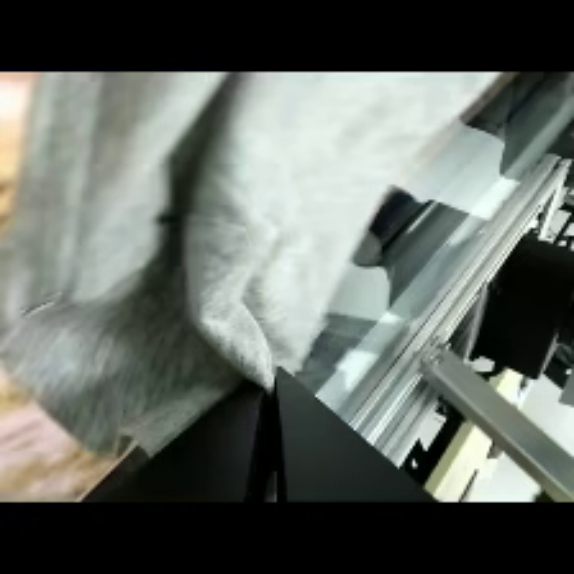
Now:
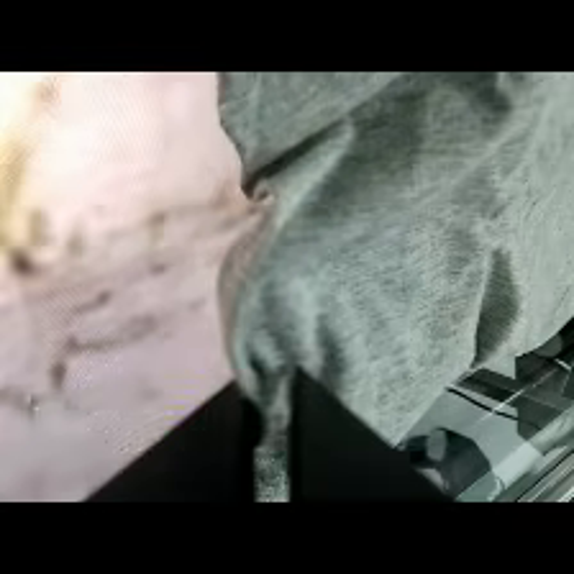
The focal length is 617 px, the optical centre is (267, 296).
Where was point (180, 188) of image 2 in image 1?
out of view
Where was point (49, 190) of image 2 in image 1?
out of view
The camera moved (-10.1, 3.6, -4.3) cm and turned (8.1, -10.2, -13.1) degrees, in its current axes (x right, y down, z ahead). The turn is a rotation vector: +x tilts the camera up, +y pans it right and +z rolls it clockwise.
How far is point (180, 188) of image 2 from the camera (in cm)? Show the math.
Same point in image 1: out of view, so can't triangulate
Depth ~ 13.7 cm
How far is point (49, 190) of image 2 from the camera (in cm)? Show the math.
Same point in image 1: out of view, so can't triangulate
Depth ~ 11.9 cm
